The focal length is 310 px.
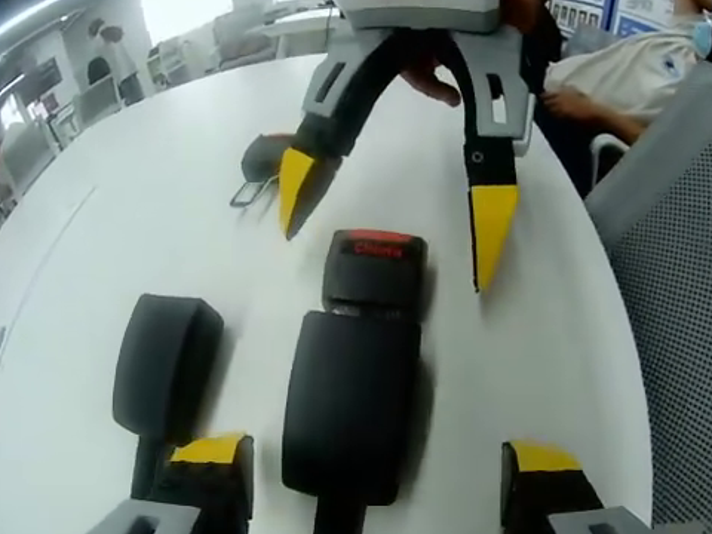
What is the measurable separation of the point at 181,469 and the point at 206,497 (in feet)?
0.055

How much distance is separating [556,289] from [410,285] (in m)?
0.094

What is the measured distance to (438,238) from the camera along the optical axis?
0.188m

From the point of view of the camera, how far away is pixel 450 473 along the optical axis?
0.344ft

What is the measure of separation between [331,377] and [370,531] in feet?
0.222

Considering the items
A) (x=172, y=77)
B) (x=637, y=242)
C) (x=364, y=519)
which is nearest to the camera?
(x=364, y=519)

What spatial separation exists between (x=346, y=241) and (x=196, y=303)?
0.267ft

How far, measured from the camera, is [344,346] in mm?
120

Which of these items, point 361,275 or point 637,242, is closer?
point 361,275

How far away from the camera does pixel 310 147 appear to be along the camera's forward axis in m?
0.153

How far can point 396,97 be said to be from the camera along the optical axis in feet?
1.141

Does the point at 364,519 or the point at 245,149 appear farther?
the point at 245,149

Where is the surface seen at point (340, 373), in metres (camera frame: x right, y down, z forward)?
(-0.006, 0.040, 0.114)

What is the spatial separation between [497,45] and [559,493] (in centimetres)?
17.7

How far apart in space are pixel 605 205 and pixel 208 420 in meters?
0.315

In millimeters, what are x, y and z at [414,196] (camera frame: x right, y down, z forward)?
(41, -50, 216)

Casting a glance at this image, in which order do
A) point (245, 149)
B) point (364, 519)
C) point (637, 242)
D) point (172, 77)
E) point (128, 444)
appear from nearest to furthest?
point (364, 519)
point (128, 444)
point (637, 242)
point (245, 149)
point (172, 77)

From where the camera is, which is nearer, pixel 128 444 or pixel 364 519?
pixel 364 519

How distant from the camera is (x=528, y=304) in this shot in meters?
0.153

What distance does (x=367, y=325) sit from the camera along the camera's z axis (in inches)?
4.87

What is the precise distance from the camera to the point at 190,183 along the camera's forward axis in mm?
263

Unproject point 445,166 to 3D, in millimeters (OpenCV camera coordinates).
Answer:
(71, -82, 238)

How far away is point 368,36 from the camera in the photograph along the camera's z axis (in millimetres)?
132
